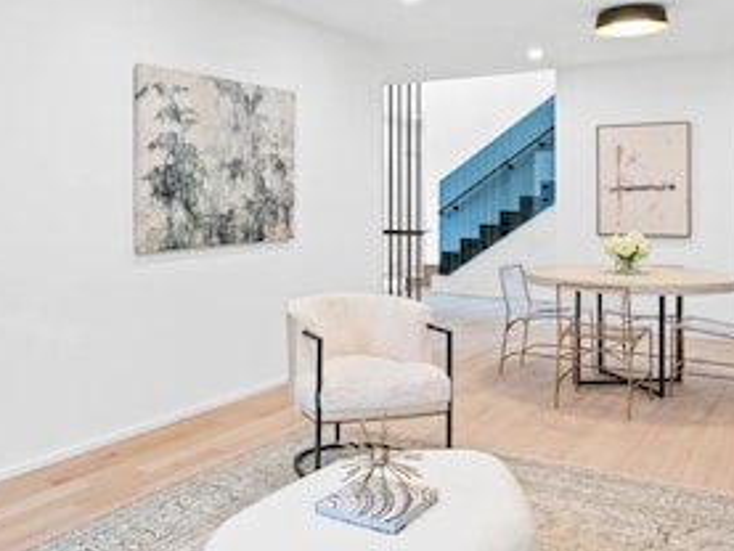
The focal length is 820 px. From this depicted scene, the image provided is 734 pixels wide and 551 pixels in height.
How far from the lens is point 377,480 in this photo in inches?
101

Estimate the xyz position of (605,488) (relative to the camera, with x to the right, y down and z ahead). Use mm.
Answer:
(1024, 915, 3874)

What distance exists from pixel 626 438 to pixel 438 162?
7.41 meters

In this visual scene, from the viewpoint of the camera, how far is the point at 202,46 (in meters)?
4.77

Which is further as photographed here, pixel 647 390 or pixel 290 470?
pixel 647 390

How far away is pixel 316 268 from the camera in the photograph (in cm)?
604

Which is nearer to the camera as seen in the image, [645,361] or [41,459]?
[41,459]

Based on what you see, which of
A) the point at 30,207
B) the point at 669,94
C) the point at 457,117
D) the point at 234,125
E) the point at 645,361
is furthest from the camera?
the point at 457,117

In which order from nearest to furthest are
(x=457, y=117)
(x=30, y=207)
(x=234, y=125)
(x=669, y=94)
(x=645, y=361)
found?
(x=30, y=207) → (x=234, y=125) → (x=645, y=361) → (x=669, y=94) → (x=457, y=117)

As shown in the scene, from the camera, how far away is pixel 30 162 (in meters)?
3.76

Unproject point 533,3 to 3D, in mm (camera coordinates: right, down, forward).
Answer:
(1100, -1819, 5463)

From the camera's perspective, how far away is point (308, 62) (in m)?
5.76

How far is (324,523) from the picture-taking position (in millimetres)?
2323

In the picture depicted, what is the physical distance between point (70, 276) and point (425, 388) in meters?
1.82

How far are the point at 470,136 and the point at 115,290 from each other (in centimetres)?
794

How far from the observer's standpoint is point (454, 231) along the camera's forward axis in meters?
10.8

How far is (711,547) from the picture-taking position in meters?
3.30

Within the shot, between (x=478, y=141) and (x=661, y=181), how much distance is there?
3781 mm

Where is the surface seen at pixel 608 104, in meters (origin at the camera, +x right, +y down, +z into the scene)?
(2.32, -1.69, 8.17)

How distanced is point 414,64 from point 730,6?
2938 mm

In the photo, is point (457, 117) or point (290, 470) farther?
point (457, 117)

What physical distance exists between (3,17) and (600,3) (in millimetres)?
3806

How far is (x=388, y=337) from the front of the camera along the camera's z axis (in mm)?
4295
